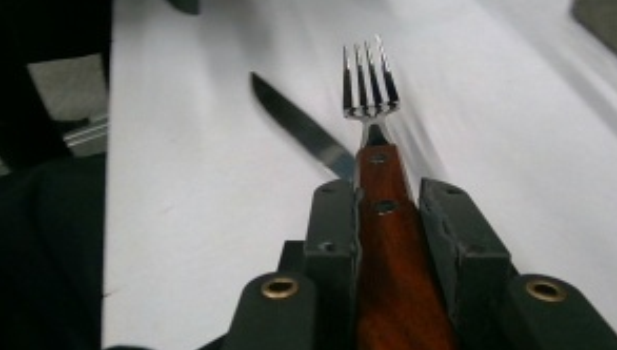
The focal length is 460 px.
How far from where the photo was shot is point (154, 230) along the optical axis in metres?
0.22

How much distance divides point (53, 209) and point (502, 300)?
0.32m

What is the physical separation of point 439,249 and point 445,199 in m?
0.01

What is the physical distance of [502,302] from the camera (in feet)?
0.23

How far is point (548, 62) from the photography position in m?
0.22

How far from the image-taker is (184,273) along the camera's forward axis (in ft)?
0.67

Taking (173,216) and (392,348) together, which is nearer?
(392,348)

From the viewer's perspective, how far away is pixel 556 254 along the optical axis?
0.17 metres

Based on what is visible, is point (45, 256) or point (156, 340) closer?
point (156, 340)

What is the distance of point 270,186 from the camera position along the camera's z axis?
22.1 centimetres

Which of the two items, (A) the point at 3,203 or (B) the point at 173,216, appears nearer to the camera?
(B) the point at 173,216

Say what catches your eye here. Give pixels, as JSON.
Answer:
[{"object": "tines", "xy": [369, 83]}]

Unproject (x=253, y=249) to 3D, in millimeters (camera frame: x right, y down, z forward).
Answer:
(-24, 33, 202)

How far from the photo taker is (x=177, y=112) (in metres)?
0.27

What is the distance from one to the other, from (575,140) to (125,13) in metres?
0.32

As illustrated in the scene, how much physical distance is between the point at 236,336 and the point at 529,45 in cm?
23.3

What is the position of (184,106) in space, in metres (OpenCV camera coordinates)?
(-0.072, -0.040, 0.273)

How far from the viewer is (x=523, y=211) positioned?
0.18 m
